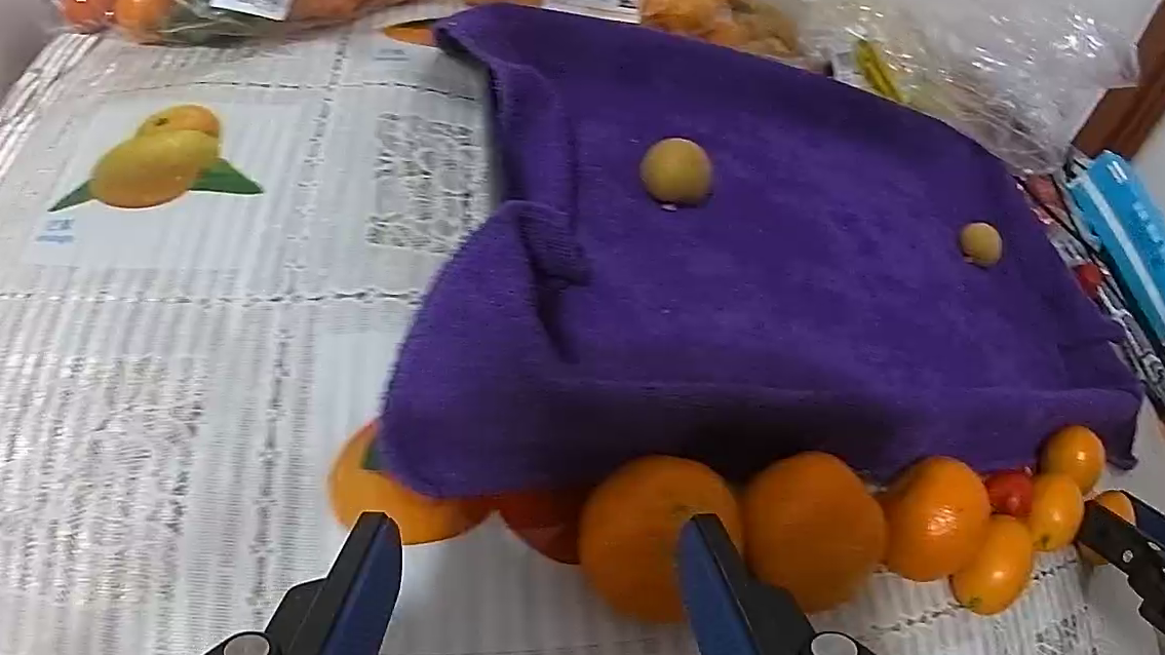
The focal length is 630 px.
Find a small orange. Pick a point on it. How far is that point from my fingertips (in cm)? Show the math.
Where the fingertips would meet: at (537, 531), depth ≈ 13.1 cm
Small orange: at (638, 508), depth ≈ 14.2 cm
Forward = object depth - fingertip depth = 14.2 - 13.1 = 1.1 cm
Right of the fingertips ≈ 2.3 cm
Down from the fingertips ≈ -0.2 cm
Total distance = √(forward² + right² + down²) = √(1.1² + 2.3² + (-0.2)²) = 2.6 cm
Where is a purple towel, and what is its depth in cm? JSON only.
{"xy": [598, 328], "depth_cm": 19.9}
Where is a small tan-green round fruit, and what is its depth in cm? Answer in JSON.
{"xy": [678, 165], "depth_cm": 22.9}
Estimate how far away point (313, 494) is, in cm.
15.5
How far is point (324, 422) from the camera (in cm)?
16.7
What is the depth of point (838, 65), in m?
0.32
